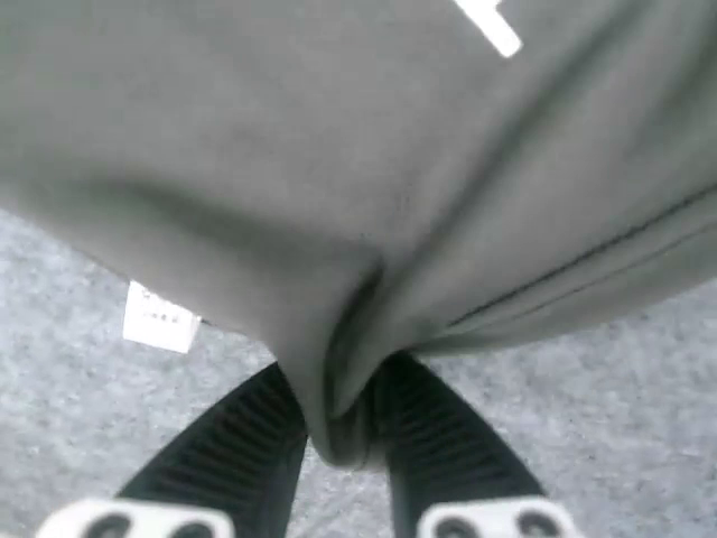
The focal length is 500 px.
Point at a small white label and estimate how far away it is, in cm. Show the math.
Pixel: (155, 322)
Edges: (126, 309), (196, 332)
Apparent size = sqrt((196 - 126)^2 + (332 - 309)^2) = 74 px
True size: about 1.7 cm
Distance = focal length * true size / apparent size = 500 * 1.7 / 74 = 11.5 cm
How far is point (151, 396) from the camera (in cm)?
12.9
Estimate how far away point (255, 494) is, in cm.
8.4
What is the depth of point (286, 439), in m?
0.096
